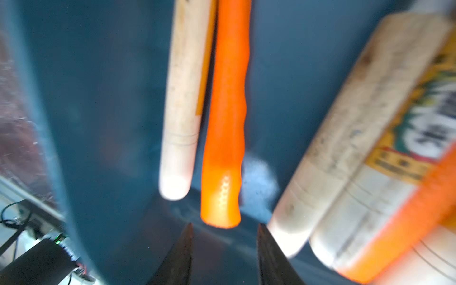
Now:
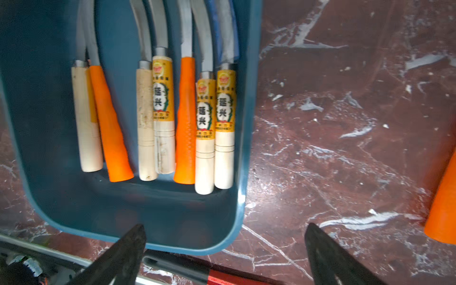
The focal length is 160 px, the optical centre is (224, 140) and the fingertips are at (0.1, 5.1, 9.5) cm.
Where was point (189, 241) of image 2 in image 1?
out of view
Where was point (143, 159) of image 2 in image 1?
[294, 224]
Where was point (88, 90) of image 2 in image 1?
[206, 41]
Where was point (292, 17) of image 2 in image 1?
out of view
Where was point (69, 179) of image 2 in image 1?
[131, 198]
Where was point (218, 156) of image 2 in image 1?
out of view
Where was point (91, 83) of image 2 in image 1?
[214, 24]
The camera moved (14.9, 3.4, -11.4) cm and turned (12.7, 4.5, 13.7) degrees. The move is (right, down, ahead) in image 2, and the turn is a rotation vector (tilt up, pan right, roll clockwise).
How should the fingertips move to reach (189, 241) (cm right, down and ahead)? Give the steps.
Same point in image 1: out of view, so can't triangulate
Estimated depth: about 16.9 cm
Right of the camera: about -3.7 cm
Down from the camera: about 10.0 cm
Offset = (right, down, depth) - fingertips = (-3.7, 10.0, 16.9) - (0.1, 5.1, 9.5) = (-3.8, 4.9, 7.4) cm
If I closed now, would that point be between the fingertips? no
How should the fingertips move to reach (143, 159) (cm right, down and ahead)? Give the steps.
Same point in image 1: (294, 224)
Lens distortion: small
Without the rotation = (294, 224) rotated by (-12.7, -4.5, -13.7) degrees = (312, 250)
Shift in x = 312 - 143 = 169 px
Pixels from centre = 312 - 224 = 88 px
Depth = (focal length * move right - pixels from centre * move ahead) / shift = (160 * 14.9 - 88 * (-11.4)) / 169 = (2384 - (-1003.2)) / 169 = 3387.2 / 169 = 20.0 cm
Right of the camera: about -10.1 cm
Down from the camera: about 2.2 cm
Offset = (right, down, depth) - fingertips = (-10.1, 2.2, 20.0) - (0.1, 5.1, 9.5) = (-10.2, -2.9, 10.5) cm
If I closed now, would that point be between the fingertips? no
